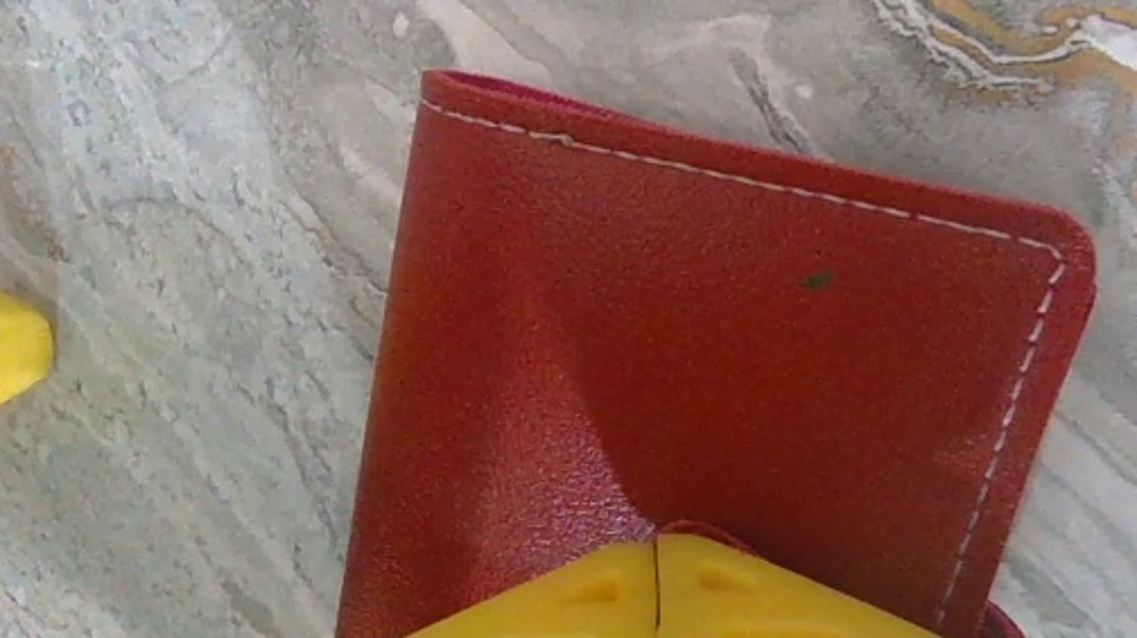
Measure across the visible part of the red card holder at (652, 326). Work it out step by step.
Physical size ≈ 7.3 cm
Opposite edges: (377, 363), (1029, 467)
Apparent size = √((1029 - 377)² + (467 - 363)²) = 660 px
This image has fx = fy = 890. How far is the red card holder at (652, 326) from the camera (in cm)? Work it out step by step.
Distance = focal length × physical size / apparent size = 890 × 7.3 / 660 = 9.8 cm
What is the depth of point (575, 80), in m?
0.11
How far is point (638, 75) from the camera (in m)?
0.11
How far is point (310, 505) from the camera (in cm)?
13.2
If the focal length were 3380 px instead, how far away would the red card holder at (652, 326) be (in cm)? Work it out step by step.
Distance = focal length × physical size / apparent size = 3380 × 7.3 / 660 = 37.4 cm
